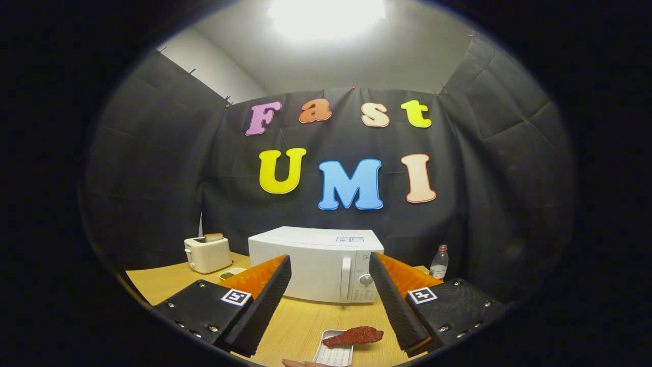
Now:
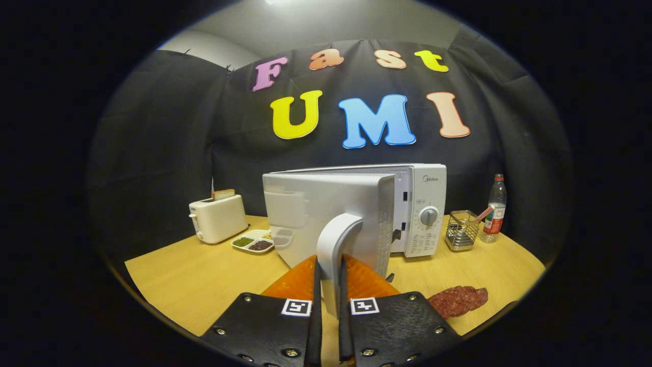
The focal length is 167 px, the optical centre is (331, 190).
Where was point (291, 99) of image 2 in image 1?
[278, 153]
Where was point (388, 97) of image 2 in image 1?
[364, 162]
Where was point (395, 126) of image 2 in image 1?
[366, 191]
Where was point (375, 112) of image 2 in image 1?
[350, 177]
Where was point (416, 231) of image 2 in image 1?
[357, 287]
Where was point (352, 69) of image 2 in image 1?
[338, 124]
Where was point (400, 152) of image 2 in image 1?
[367, 216]
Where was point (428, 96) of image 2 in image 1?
[402, 159]
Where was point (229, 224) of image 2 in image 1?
[217, 261]
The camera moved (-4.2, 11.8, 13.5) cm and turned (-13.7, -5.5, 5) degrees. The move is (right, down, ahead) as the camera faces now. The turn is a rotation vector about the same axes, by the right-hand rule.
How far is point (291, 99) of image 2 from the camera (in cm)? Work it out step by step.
Match in image 1: (278, 153)
Lens distortion: too large to triangulate
Estimated depth ~ 79.5 cm
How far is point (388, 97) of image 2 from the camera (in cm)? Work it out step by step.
Match in image 1: (364, 162)
Lens distortion: too large to triangulate
Estimated depth ~ 66.1 cm
